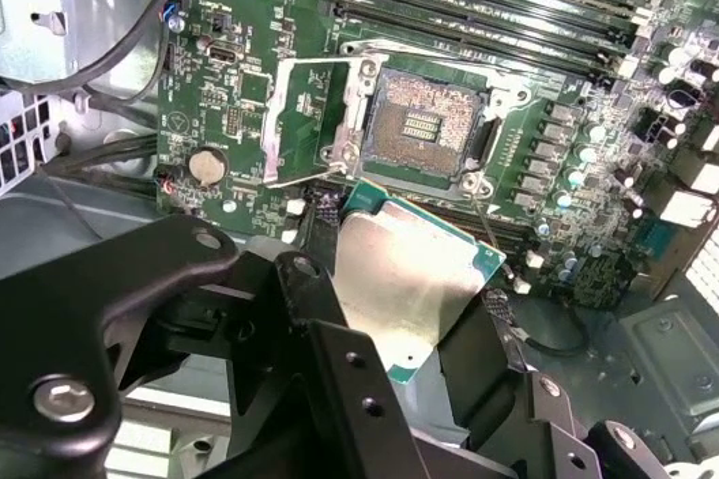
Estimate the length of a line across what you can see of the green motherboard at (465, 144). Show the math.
Real size ~ 29.8 cm
Opposite edges: (160, 144), (692, 144)
Size in the image = 692 - 160 = 532 px
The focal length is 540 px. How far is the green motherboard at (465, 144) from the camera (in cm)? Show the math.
Depth = focal length * real size / size in the image = 540 * 29.8 / 532 = 30.2 cm
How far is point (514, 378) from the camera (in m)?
0.125
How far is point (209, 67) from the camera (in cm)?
28.1
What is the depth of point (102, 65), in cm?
22.4
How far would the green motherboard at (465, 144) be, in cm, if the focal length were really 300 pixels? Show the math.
Depth = focal length * real size / size in the image = 300 * 29.8 / 532 = 16.8 cm
